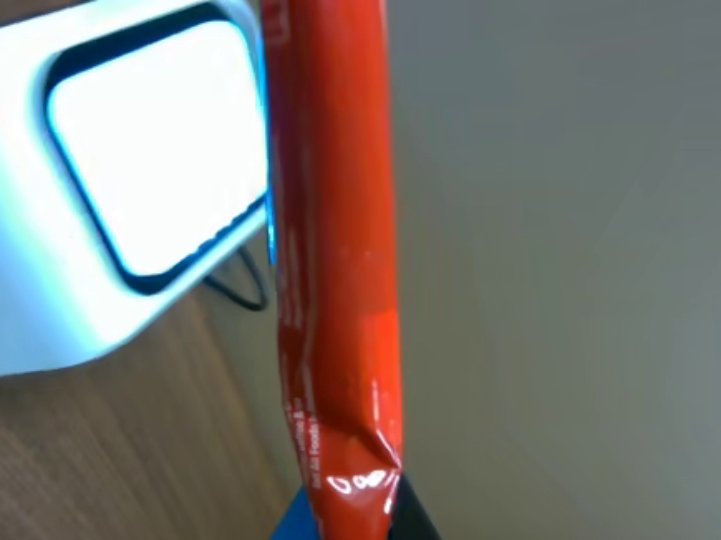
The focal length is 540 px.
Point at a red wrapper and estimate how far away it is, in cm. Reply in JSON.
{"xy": [325, 35], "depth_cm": 5.6}
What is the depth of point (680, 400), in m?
0.323
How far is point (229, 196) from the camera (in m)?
0.190
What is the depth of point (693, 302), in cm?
28.1
